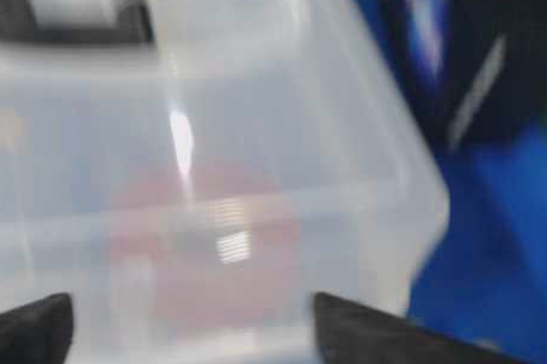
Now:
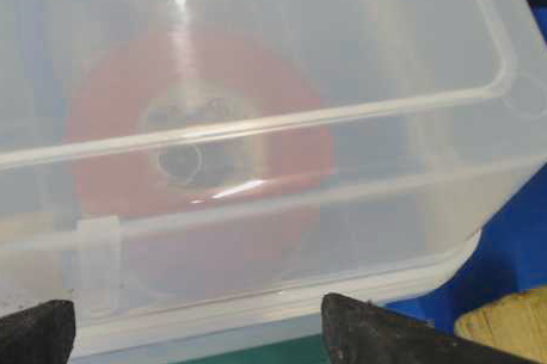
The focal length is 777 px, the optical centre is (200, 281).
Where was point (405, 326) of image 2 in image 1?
on the gripper
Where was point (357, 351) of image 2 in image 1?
on the gripper
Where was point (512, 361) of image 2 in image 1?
on the gripper
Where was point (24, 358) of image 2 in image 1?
on the gripper
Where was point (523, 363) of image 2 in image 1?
on the gripper
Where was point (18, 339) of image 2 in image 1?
on the gripper
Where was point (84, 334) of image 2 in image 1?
out of view
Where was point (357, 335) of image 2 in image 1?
on the gripper
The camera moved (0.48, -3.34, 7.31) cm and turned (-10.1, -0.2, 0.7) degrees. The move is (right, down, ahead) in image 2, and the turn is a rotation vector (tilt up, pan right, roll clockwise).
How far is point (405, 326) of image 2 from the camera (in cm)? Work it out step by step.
Match in image 1: it moves with the camera, so can't triangulate
Estimated depth ≈ 12.6 cm
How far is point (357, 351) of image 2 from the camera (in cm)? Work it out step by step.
Match in image 1: it moves with the camera, so can't triangulate
Estimated depth ≈ 13.5 cm
